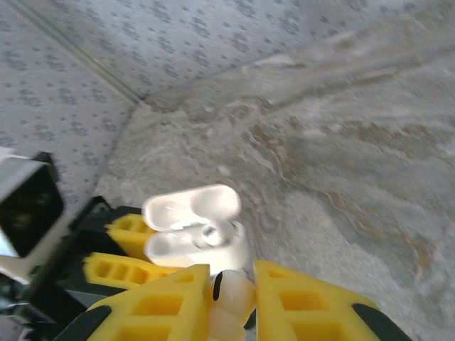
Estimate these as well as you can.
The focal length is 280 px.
- fingertips to the white charging case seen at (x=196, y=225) (cm): 7.3
